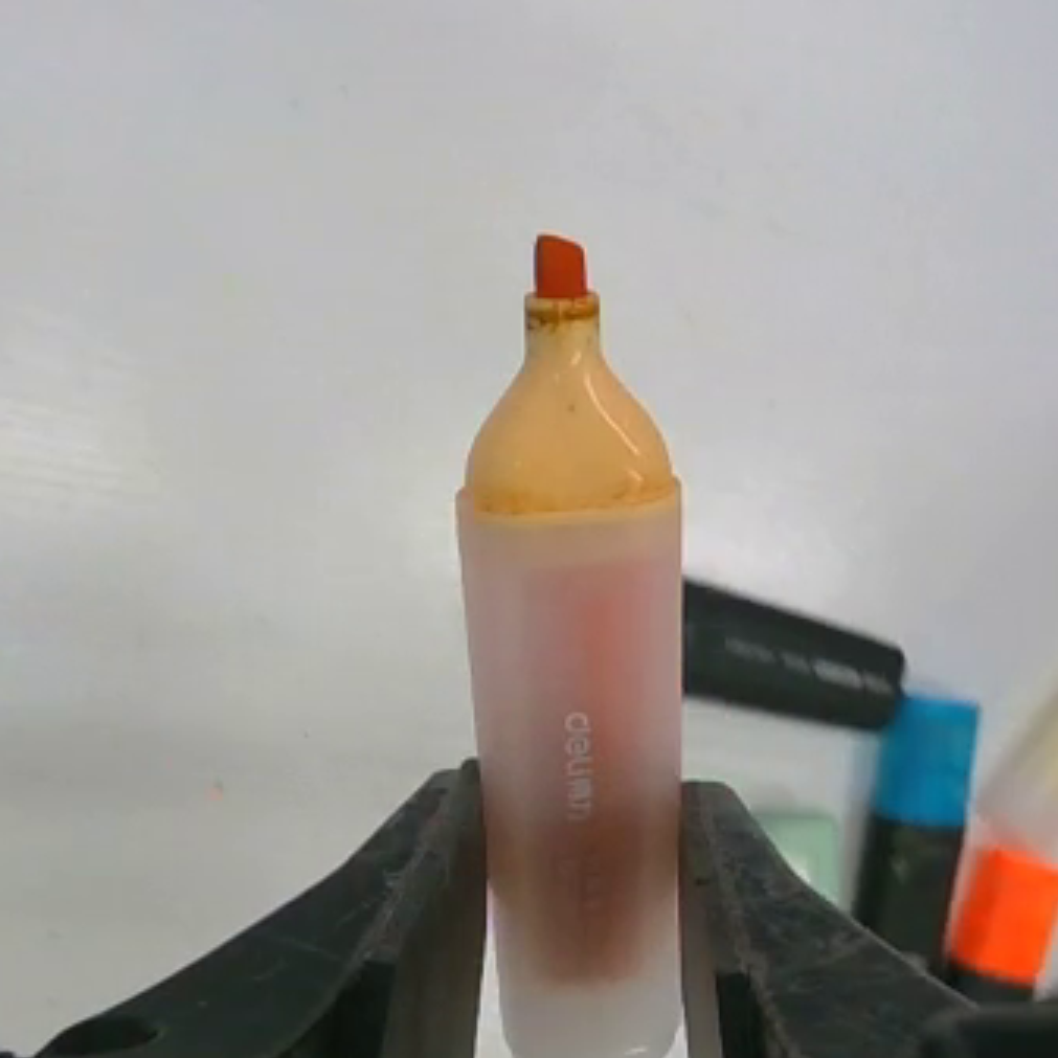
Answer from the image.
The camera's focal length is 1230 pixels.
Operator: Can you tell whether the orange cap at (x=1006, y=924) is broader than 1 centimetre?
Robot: Yes
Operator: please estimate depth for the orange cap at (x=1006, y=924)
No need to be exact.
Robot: It's about 33 centimetres away.
